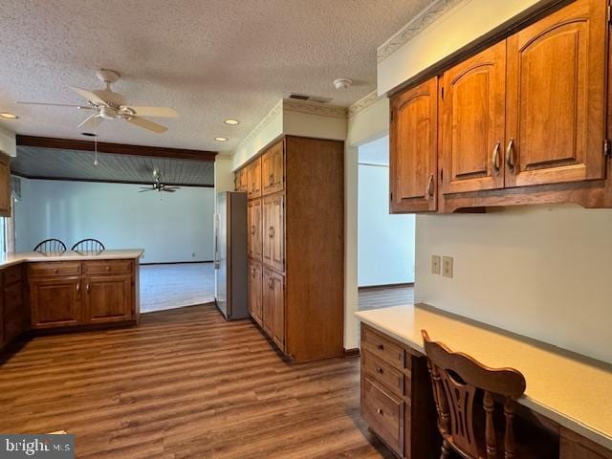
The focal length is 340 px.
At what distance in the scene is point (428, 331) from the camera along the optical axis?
1.71 meters

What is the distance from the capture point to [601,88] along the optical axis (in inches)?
41.9

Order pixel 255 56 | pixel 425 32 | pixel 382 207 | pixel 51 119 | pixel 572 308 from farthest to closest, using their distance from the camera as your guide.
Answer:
pixel 382 207 → pixel 51 119 → pixel 255 56 → pixel 425 32 → pixel 572 308

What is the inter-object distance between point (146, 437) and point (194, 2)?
2.54 m

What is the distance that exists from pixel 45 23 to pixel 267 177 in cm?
219

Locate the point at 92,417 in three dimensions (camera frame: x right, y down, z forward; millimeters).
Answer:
(-1482, 1303, 2322)

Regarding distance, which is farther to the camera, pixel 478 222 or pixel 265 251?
pixel 265 251

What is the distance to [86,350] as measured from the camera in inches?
138

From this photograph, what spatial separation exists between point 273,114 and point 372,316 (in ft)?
7.40

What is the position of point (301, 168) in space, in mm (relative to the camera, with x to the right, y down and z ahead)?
(-41, -582, 3213)

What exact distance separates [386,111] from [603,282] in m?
1.94

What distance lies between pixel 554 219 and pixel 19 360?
4444mm

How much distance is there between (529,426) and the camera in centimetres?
144

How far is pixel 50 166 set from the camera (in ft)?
24.4

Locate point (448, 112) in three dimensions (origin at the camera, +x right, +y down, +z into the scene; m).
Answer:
(0.71, -0.58, 1.65)

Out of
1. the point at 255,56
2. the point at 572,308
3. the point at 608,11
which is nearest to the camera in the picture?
the point at 608,11

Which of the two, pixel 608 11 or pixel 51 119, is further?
pixel 51 119

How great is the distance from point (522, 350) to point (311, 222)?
210cm

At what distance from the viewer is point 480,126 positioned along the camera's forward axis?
149 cm

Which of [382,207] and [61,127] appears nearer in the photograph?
[61,127]

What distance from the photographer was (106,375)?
295cm

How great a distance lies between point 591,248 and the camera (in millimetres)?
1348

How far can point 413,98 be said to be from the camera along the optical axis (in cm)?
188
